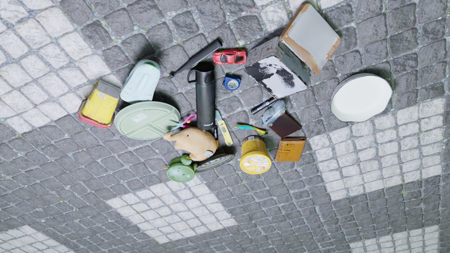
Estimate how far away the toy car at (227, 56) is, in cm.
100.4
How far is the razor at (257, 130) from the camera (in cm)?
122.6
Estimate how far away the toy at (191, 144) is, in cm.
121.0
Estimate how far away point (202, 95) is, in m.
1.054
